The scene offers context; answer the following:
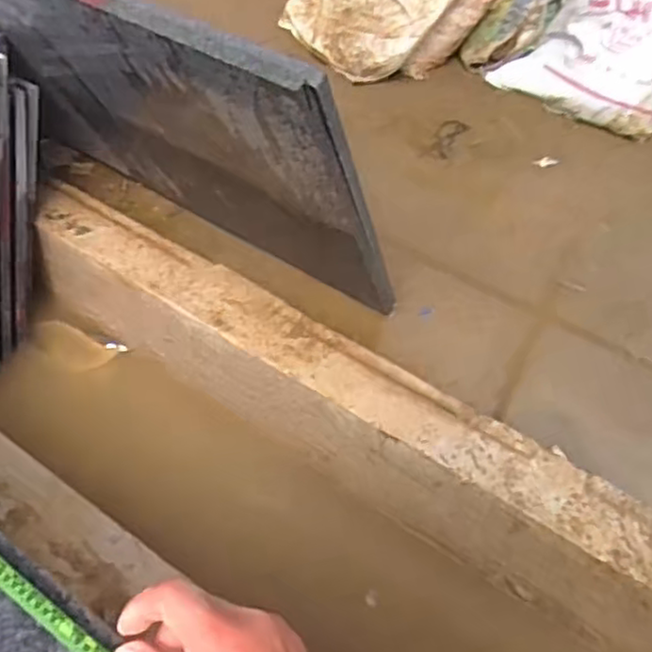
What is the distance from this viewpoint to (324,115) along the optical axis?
2.141 ft

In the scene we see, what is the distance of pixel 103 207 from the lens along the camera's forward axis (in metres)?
1.22

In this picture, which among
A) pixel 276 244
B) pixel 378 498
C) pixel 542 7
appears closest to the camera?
pixel 378 498

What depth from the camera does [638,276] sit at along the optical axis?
1.26 meters

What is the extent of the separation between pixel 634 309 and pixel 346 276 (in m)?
0.58

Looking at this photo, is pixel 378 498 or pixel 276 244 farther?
pixel 276 244

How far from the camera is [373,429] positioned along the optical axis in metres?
0.96

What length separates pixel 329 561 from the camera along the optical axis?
3.594ft

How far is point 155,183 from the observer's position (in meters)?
1.23

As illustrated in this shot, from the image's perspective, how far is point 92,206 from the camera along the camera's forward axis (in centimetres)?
121.7

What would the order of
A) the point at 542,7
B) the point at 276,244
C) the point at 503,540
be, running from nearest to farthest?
the point at 503,540 < the point at 276,244 < the point at 542,7

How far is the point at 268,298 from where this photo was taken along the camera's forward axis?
1.09 metres

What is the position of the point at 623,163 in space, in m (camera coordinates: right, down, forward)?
(0.635, -0.349, 1.498)

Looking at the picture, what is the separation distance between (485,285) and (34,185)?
131.7 cm

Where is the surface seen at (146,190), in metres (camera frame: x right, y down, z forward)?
(-0.340, -0.256, 1.301)

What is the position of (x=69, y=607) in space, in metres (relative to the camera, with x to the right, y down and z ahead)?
(-0.220, 0.241, 0.602)

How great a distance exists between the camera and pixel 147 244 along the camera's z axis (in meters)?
1.16

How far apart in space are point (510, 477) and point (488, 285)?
1197 millimetres

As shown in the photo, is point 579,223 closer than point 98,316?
No

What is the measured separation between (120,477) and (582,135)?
120.0 cm

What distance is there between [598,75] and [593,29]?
0.09 metres

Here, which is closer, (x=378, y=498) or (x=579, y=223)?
(x=378, y=498)

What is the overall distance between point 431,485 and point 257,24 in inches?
51.16
